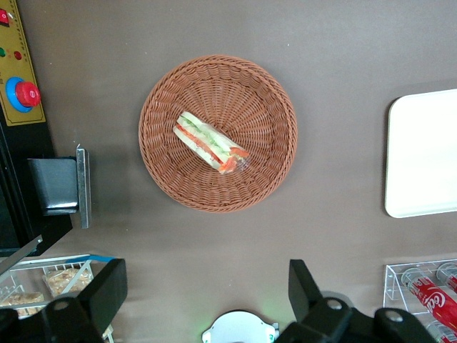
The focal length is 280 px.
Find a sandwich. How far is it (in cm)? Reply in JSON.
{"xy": [208, 141], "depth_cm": 47.0}
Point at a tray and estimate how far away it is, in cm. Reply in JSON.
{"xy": [421, 153], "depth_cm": 57.9}
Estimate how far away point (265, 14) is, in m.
0.501
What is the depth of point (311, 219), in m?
0.628
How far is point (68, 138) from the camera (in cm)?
56.6
